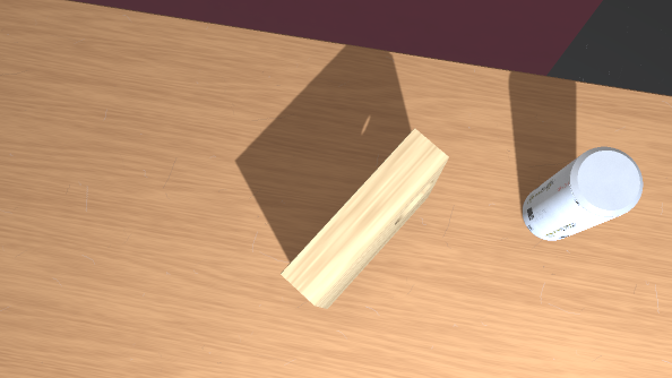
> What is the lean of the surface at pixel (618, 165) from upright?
90°
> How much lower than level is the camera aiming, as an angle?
77°
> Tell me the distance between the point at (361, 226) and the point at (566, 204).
160 mm
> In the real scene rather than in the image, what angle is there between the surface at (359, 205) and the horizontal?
0°
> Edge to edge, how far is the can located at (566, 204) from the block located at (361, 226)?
90 mm
